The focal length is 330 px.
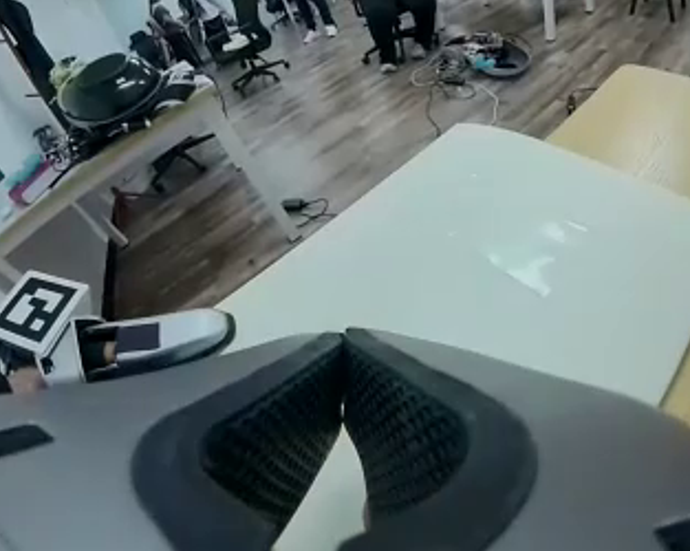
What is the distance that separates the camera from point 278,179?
5.859 ft

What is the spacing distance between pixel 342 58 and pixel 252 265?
7.561 feet

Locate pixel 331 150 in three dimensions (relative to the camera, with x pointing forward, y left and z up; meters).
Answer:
(1.761, 0.076, 0.685)

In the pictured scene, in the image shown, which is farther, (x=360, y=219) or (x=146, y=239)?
(x=146, y=239)

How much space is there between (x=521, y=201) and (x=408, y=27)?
2.826 m

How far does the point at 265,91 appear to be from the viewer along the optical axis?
277.5 centimetres

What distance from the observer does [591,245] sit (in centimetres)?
18.6

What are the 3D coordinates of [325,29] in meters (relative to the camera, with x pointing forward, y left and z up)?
(3.280, 0.257, 2.938)

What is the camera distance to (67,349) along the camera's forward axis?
0.200m

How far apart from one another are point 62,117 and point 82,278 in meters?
0.975

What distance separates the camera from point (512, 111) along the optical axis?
1.405 metres

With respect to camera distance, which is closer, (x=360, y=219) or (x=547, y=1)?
(x=360, y=219)

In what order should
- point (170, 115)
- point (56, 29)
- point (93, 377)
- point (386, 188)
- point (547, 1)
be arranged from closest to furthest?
point (93, 377) < point (386, 188) < point (170, 115) < point (547, 1) < point (56, 29)

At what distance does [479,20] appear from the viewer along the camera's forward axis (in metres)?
2.173

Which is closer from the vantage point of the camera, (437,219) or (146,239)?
(437,219)

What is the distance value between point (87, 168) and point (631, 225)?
120.3 centimetres

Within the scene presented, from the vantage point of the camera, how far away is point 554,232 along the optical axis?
0.661 ft

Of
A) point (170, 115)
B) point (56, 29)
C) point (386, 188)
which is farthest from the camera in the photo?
point (56, 29)

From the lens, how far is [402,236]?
0.810 ft

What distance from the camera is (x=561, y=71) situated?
1.432m

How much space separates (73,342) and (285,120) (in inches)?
92.01

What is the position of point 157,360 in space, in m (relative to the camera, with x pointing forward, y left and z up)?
(0.217, 0.124, -0.063)

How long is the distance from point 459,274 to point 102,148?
1098 millimetres
